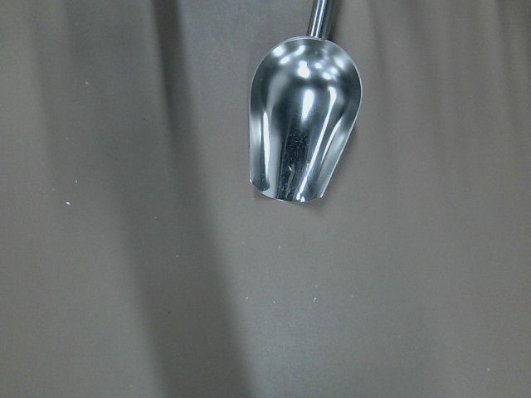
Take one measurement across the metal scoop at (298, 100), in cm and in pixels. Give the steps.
Actual size ≈ 9.6 cm
Edges: (250, 98), (360, 103)
Size in pixels = √((360 - 250)² + (103 - 98)²) = 110 px
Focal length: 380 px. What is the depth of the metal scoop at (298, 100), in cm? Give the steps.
Depth = focal length · actual size / size in pixels = 380 · 9.6 / 110 = 33.2 cm
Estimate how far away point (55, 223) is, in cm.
37.7
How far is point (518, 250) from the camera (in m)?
0.376
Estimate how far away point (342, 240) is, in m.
0.376
